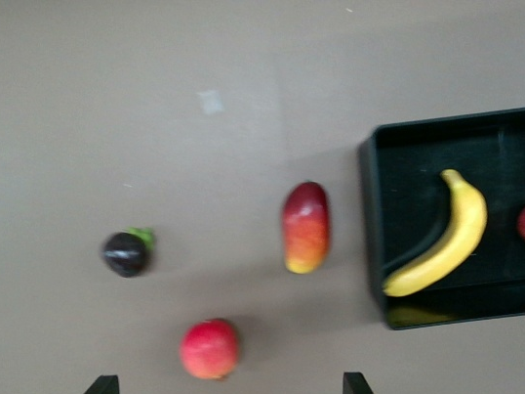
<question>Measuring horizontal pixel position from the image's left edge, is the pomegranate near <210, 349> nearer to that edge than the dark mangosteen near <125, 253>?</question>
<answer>no</answer>
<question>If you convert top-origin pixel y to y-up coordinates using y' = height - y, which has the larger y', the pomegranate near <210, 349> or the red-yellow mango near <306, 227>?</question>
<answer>the red-yellow mango</answer>
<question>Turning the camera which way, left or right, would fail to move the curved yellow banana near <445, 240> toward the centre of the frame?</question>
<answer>left</answer>
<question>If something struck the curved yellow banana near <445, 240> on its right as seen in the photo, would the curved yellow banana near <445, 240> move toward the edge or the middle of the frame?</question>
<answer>the middle</answer>
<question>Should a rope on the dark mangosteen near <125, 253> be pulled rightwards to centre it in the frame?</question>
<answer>yes</answer>
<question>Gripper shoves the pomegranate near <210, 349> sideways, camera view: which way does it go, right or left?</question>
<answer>left</answer>
